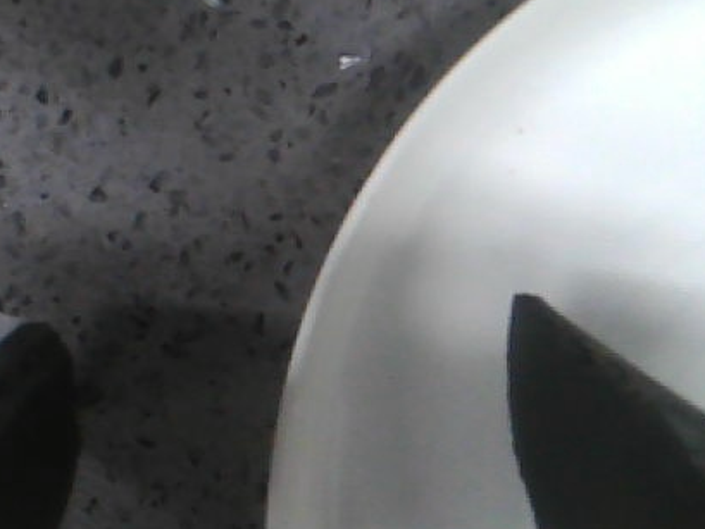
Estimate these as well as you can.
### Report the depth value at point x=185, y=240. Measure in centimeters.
13.0 centimeters

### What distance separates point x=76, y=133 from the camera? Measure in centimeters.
12.6 centimeters

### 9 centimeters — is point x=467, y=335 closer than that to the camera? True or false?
false

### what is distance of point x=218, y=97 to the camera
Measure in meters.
0.130 meters

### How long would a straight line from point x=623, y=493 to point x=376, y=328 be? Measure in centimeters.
5.1 centimeters

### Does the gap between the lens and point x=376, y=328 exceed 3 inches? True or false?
true

